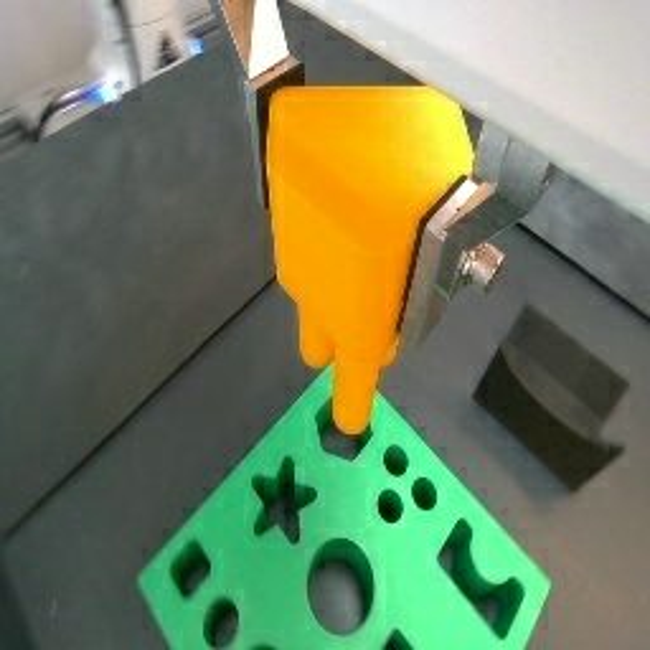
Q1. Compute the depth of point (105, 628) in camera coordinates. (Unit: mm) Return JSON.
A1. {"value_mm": 330}

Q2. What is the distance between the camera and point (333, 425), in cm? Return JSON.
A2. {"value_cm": 41.4}

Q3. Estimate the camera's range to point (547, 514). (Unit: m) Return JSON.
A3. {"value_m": 0.384}

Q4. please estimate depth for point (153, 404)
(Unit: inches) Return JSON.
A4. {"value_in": 16.7}

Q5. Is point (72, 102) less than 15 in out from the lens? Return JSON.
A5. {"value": false}

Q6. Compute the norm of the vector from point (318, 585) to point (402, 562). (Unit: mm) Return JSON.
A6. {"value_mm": 79}

